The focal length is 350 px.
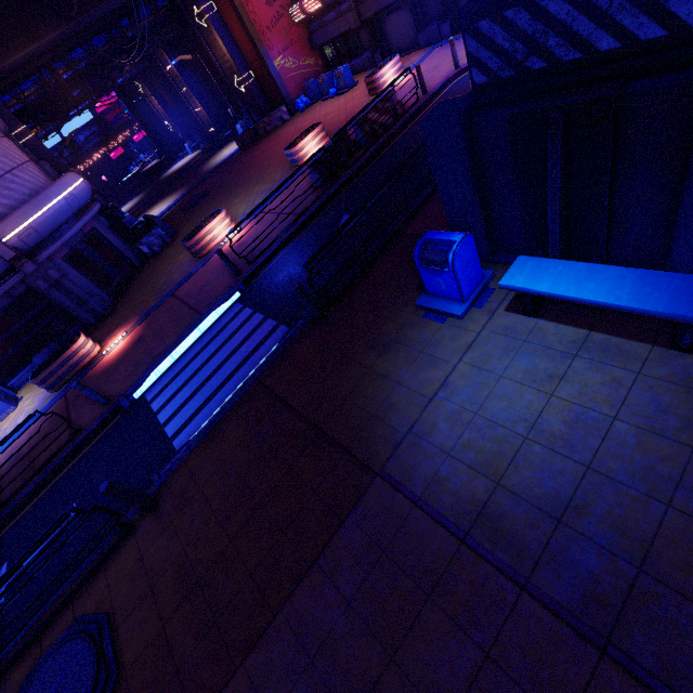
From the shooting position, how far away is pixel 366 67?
22484mm

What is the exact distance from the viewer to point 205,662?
4512 millimetres

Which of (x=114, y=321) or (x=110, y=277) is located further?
(x=110, y=277)

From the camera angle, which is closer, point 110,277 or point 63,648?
point 63,648

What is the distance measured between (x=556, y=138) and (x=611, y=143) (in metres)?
0.59

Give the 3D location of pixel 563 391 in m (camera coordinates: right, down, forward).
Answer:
(2.86, 0.59, 4.56)

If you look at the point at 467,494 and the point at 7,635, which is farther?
the point at 7,635

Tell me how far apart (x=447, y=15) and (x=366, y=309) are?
2003cm

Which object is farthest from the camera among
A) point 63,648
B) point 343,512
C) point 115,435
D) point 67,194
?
point 67,194

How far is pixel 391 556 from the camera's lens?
14.1 ft

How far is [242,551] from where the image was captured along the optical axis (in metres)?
5.25

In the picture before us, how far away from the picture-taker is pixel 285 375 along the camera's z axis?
24.1 feet

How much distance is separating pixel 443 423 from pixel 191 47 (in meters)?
34.3

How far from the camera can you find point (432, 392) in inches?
215

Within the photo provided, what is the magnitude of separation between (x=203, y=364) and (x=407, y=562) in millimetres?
7451

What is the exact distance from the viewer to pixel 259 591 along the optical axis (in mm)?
4758

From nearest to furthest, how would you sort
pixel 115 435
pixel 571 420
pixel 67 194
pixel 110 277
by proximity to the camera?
pixel 571 420 < pixel 115 435 < pixel 67 194 < pixel 110 277

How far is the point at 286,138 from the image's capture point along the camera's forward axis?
69.8 feet

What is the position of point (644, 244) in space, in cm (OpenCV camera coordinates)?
(406, -139, 472)

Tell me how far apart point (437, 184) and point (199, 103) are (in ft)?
109

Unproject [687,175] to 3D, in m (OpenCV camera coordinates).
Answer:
(3.68, -1.84, 3.75)

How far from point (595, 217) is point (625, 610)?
458 centimetres

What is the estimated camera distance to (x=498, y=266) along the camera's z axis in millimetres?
6480
